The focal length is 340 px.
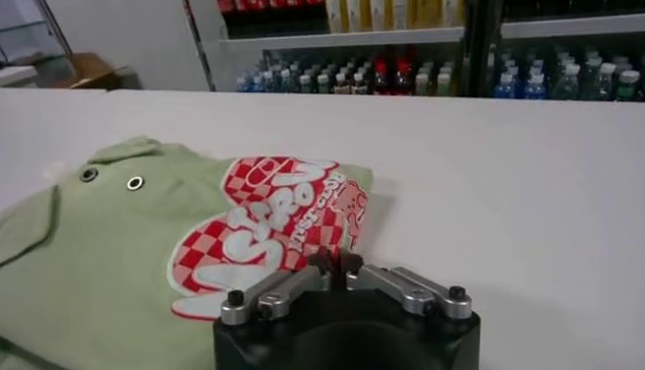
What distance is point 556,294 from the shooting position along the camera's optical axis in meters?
0.19

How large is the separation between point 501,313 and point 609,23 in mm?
1005

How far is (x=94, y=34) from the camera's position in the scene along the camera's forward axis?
7.890 feet

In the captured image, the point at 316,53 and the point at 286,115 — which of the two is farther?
the point at 316,53

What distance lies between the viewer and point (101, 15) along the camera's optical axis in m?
2.28

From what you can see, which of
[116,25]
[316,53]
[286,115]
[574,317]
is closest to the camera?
[574,317]

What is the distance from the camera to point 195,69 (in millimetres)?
2252

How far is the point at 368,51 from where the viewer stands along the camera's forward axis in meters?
1.35

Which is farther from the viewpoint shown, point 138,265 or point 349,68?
point 349,68

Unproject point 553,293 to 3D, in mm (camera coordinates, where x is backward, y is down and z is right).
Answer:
(-193, 63, 136)

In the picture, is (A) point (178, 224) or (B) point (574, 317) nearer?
(B) point (574, 317)

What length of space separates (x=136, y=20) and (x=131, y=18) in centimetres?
4.0

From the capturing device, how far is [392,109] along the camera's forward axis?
0.41 meters

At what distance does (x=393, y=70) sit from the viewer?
1171mm

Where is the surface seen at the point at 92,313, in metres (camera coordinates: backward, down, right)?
(-0.235, 0.090, -0.161)

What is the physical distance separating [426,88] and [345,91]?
0.28m

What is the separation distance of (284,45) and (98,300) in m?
1.13

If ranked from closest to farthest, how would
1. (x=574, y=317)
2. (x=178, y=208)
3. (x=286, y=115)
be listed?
(x=574, y=317) → (x=178, y=208) → (x=286, y=115)

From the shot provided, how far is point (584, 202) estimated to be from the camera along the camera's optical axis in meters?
0.25

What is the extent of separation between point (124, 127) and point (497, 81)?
105.6 cm

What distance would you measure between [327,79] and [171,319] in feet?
3.75

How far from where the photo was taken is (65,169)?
0.40 m

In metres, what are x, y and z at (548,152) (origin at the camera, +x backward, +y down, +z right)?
(-0.302, -0.029, 0.206)
